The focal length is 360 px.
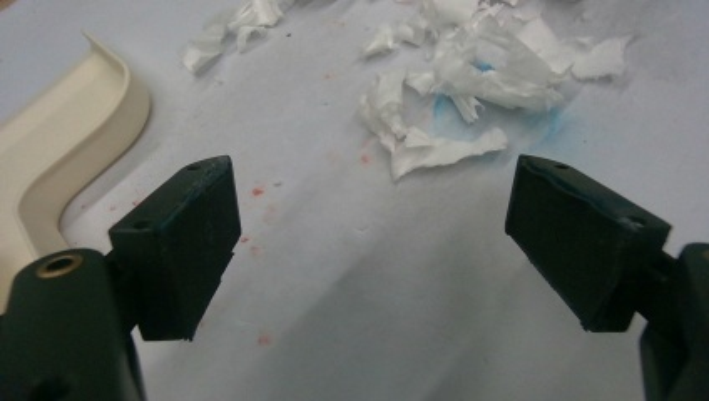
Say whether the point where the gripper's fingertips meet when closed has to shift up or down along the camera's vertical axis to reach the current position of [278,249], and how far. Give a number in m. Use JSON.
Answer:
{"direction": "down", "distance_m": 0.023}

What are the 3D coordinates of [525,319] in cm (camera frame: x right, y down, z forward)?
(4.9, 3.4, 10.3)

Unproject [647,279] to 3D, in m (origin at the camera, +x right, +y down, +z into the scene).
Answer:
(0.055, 0.015, 0.068)

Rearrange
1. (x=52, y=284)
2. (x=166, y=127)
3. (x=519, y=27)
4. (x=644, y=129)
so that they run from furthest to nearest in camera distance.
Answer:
(x=166, y=127), (x=519, y=27), (x=644, y=129), (x=52, y=284)

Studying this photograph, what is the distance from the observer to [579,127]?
0.422 feet

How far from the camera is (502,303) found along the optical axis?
0.11 metres

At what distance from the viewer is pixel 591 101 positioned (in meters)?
0.13

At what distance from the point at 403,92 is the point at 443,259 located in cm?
7.7

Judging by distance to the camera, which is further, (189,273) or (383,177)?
(383,177)

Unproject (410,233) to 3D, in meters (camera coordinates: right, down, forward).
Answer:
(0.019, 0.011, 0.124)

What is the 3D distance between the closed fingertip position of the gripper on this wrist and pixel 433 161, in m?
0.04

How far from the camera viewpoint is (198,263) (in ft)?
0.26

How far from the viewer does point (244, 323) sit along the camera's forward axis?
0.12m

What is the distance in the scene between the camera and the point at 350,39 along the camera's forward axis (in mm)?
180

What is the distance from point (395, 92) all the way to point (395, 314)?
0.305 feet

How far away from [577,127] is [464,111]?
0.04 meters

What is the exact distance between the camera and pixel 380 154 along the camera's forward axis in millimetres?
143

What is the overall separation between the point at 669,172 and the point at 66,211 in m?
0.24

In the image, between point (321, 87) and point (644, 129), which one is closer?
point (644, 129)

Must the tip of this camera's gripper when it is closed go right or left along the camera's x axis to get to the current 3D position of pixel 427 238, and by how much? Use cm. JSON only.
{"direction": "right", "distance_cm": 2.0}

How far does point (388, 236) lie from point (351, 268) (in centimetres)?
1.7

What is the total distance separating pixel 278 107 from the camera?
0.17 meters

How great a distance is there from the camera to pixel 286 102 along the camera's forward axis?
16.9 cm

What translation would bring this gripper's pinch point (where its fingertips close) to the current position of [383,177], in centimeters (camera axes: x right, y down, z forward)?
(0.6, -0.4, 2.9)

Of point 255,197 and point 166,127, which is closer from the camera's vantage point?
point 255,197

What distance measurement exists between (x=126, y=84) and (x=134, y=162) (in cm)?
3.7

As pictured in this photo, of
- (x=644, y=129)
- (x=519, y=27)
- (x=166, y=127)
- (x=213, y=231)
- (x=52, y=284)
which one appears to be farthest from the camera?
(x=166, y=127)
